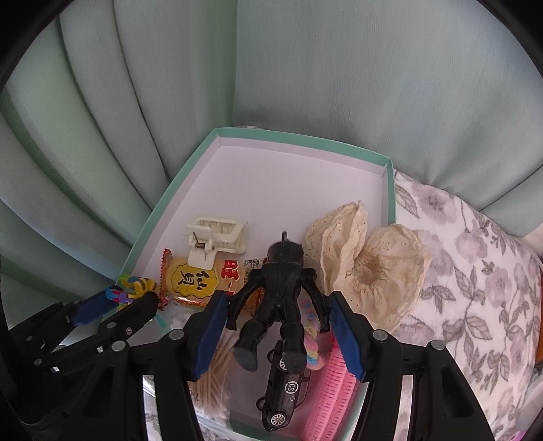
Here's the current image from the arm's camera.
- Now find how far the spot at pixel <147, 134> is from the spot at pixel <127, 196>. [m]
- 0.068 meters
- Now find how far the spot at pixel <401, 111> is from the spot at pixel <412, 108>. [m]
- 0.014 meters
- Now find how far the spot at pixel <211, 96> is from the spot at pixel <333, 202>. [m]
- 0.199 meters
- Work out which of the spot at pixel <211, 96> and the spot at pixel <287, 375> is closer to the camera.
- the spot at pixel <287, 375>
